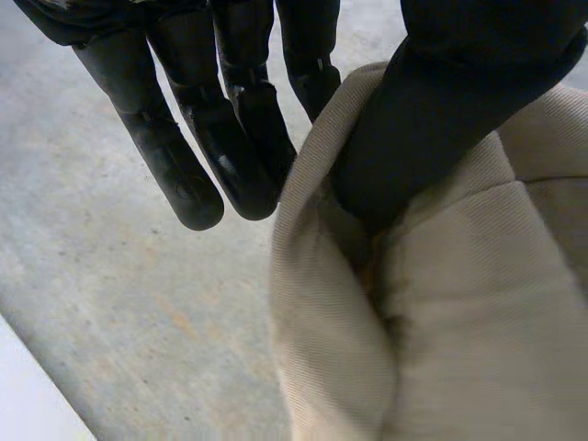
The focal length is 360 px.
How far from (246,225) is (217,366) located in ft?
0.788

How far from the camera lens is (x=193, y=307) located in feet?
2.018

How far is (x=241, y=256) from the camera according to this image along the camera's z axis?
630 millimetres

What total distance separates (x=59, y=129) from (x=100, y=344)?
16.64 inches

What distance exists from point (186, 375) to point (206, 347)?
2.10 inches

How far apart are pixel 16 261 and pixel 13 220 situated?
7.7 centimetres

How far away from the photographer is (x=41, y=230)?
2.151ft

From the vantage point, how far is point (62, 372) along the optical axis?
605 millimetres

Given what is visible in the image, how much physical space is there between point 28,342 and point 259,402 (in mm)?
413

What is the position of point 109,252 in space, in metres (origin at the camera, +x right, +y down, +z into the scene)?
(-0.332, 0.051, 0.644)

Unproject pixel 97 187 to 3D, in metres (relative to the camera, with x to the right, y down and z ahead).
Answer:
(-0.368, -0.067, 0.670)

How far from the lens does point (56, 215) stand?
661 millimetres

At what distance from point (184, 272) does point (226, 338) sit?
136mm

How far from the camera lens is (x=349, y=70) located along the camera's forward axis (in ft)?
2.337

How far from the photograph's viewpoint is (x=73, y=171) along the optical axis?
67.8 cm

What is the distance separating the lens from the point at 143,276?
63.1 cm

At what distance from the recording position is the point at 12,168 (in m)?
0.683

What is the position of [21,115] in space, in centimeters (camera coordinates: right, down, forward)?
(-54.3, -21.5, 71.0)
